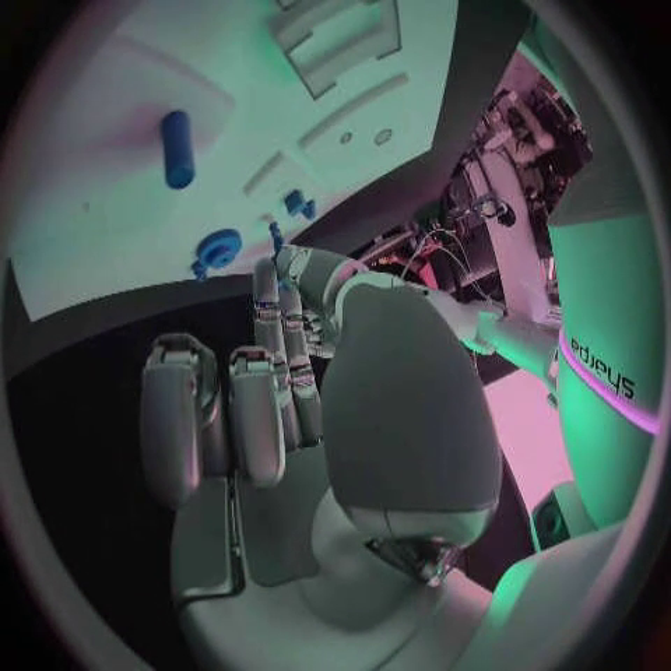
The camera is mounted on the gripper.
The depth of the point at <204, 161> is 100 millimetres.
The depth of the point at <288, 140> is 129 millimetres.
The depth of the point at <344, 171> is 206 millimetres.
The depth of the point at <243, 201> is 173 millimetres.
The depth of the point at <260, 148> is 123 millimetres.
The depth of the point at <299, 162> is 160 millimetres.
